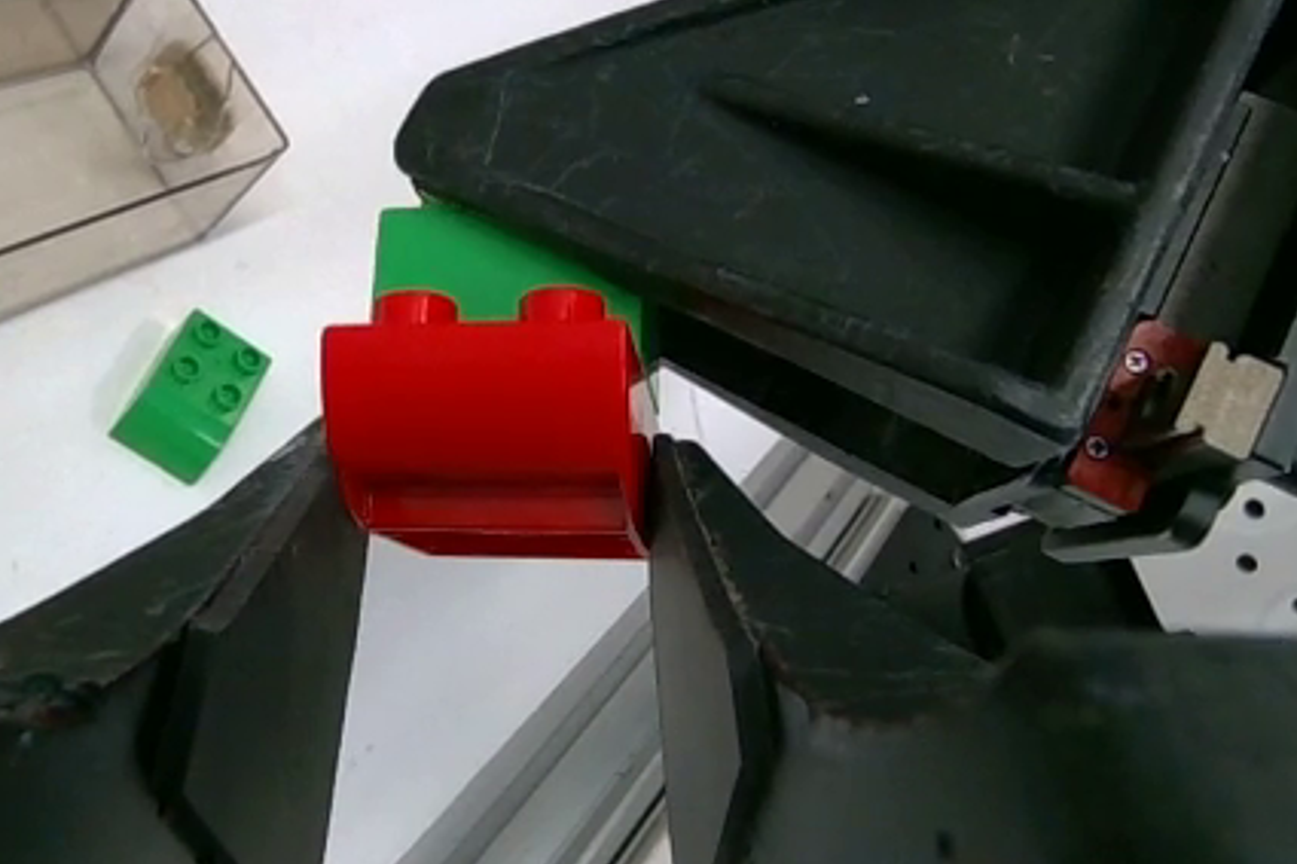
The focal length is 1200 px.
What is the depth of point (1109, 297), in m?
0.105
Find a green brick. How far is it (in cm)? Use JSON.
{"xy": [202, 383], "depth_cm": 39.0}
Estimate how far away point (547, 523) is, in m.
0.137
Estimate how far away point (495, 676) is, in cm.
43.3
